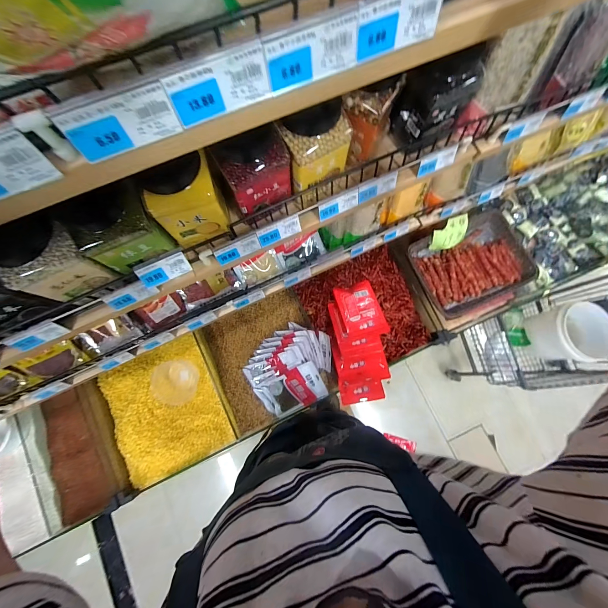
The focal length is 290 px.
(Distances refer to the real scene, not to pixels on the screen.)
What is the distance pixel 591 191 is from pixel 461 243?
704mm

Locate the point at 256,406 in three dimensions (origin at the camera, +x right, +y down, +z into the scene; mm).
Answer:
(-170, 369, 1059)

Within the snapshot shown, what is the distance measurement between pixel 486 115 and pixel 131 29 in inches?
24.78

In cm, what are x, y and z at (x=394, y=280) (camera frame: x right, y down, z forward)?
(34.2, -8.8, 111.5)

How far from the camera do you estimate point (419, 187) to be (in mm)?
774

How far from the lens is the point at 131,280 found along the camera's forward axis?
50.0 centimetres

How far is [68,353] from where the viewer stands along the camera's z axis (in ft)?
2.478

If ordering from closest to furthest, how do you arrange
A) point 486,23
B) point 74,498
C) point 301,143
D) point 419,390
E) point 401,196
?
point 486,23, point 301,143, point 401,196, point 74,498, point 419,390

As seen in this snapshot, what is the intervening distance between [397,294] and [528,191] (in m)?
0.805

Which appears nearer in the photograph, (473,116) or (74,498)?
(473,116)

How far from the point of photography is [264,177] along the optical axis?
450mm

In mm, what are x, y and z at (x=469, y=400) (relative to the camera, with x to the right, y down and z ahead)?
(993, 579, 1763)

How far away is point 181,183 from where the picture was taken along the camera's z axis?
0.410 metres

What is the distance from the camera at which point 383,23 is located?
0.809 feet

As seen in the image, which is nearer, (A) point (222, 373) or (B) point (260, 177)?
(B) point (260, 177)

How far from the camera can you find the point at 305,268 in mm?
827

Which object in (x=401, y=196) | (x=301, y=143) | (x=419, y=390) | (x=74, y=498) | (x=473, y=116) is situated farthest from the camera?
(x=419, y=390)

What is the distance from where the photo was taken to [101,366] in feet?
2.523

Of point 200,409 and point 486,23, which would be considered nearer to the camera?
point 486,23

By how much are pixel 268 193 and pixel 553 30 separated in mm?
503

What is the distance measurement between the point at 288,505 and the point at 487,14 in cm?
48.6

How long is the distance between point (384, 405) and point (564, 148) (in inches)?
59.64

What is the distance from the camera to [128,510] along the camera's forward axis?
4.928ft
